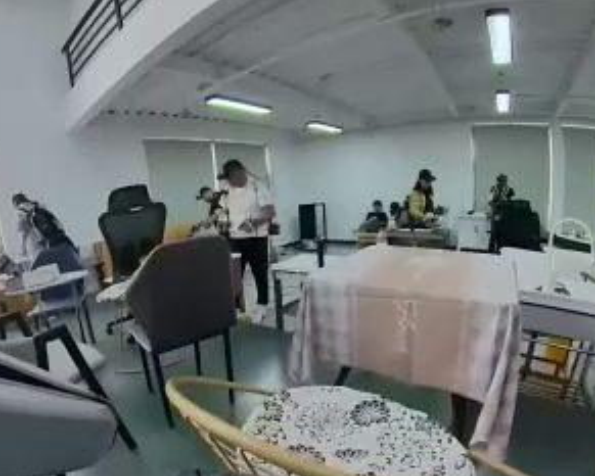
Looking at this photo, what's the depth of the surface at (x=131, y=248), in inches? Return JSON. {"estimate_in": 77.9}
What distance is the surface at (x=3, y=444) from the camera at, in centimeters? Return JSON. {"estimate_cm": 4.3}
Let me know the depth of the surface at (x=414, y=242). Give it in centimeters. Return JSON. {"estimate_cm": 392.2}
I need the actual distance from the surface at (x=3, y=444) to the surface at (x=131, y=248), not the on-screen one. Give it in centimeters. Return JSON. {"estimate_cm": 221.5}
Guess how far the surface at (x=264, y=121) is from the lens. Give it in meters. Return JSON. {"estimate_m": 6.135}
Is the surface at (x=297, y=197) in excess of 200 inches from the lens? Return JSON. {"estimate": true}
